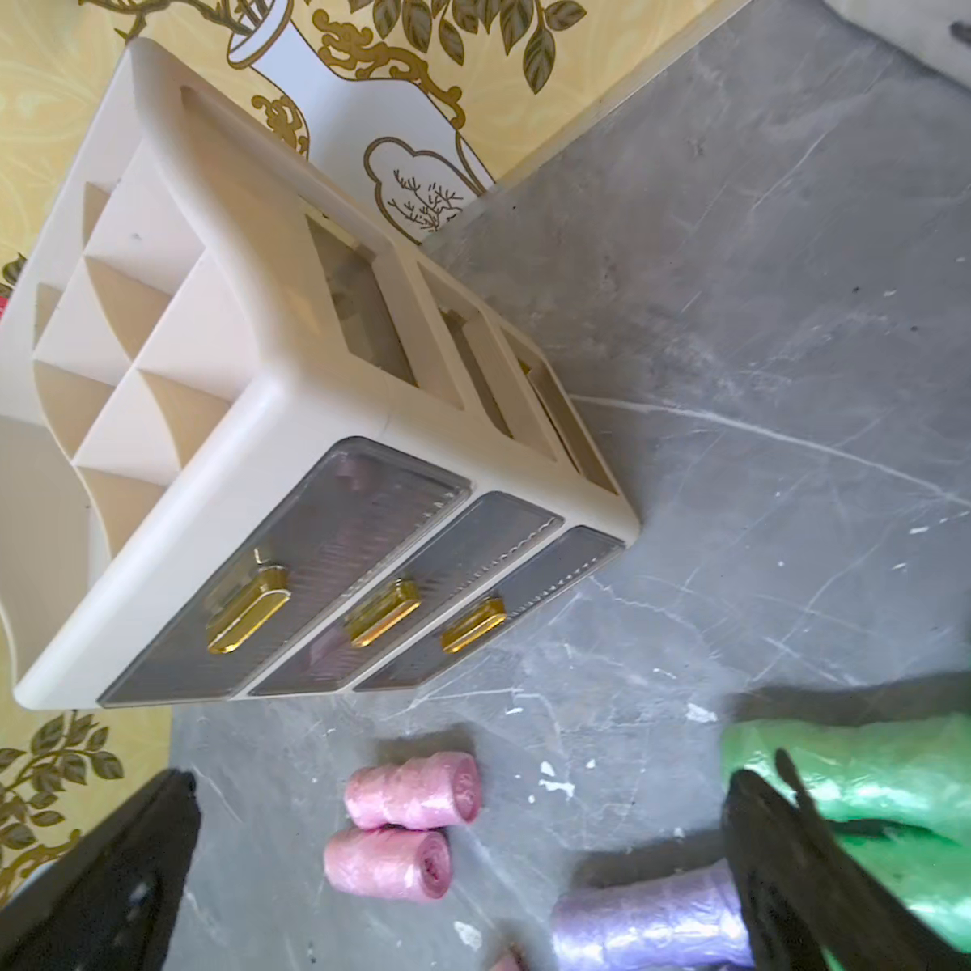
Seen from the camera, the green roll at (937, 773) lies at a depth of 21.0 cm.
In the wrist camera frame, the gripper points at the pink roll at (392, 864) by going down.
The left-right offset of the pink roll at (392, 864) with respect to the end effector is 3.6 cm left.
In this image, the green roll at (937, 773) sits on the gripper's right.
